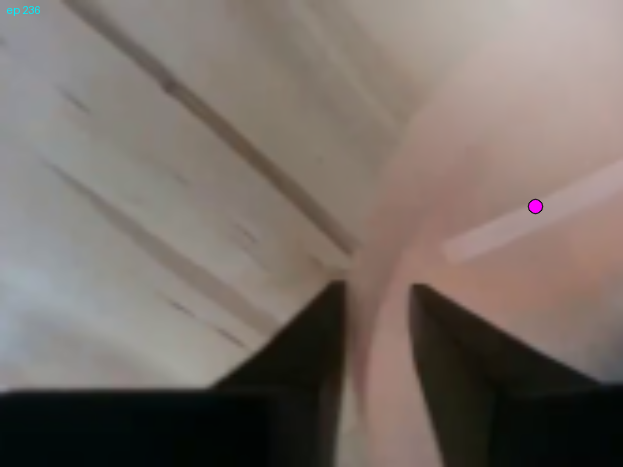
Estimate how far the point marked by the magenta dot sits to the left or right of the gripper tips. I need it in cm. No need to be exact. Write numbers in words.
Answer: right: six centimetres
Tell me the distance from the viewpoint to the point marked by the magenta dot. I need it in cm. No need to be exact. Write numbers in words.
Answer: sixteen centimetres
